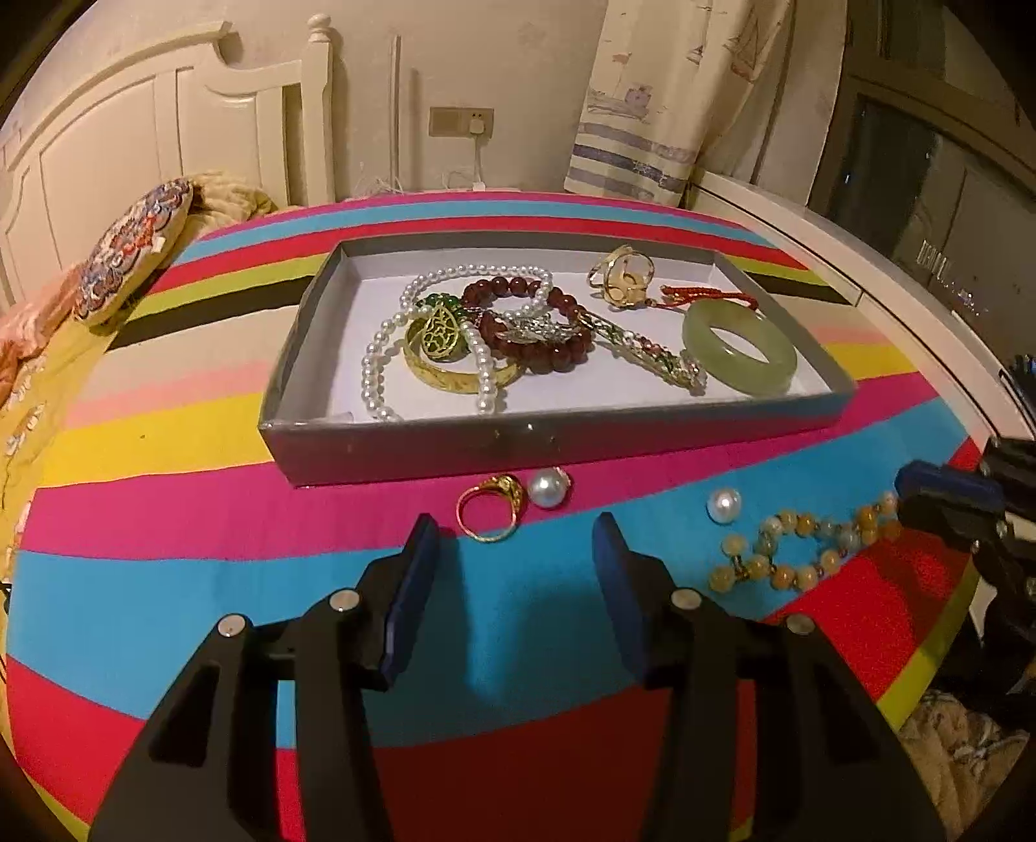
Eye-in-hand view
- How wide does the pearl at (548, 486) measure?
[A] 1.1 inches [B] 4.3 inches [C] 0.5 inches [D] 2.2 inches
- [C]
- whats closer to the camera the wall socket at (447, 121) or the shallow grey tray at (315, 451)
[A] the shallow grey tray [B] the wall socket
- [A]
